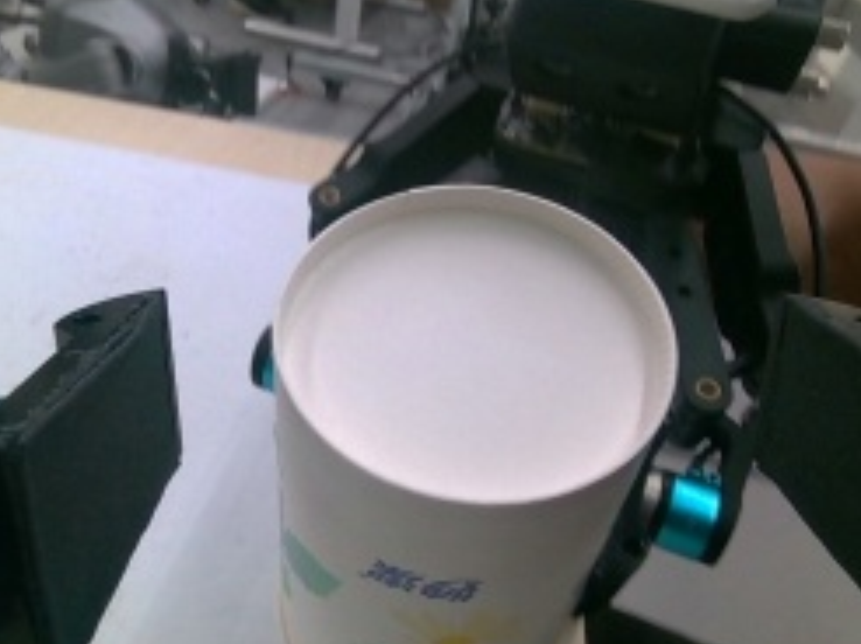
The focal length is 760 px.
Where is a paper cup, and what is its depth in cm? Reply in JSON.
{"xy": [477, 348], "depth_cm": 9.4}
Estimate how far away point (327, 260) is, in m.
0.099
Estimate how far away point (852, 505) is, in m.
0.084
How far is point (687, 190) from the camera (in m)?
0.171
